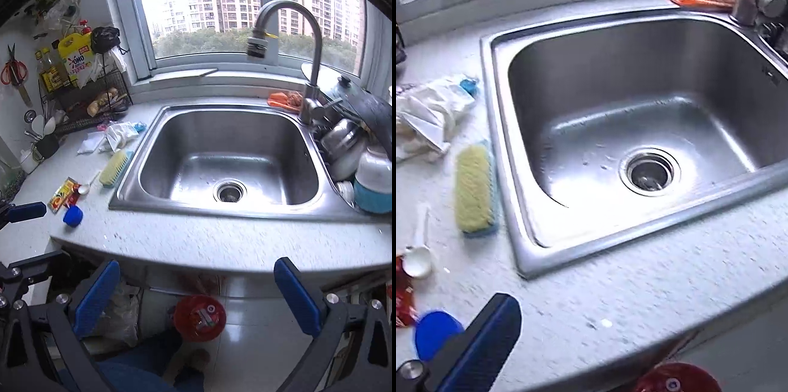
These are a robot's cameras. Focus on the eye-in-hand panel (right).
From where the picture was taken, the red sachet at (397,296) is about 0.259m away.
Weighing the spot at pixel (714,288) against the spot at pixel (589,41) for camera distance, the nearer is the spot at pixel (714,288).
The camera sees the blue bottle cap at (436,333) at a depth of 0.228m.
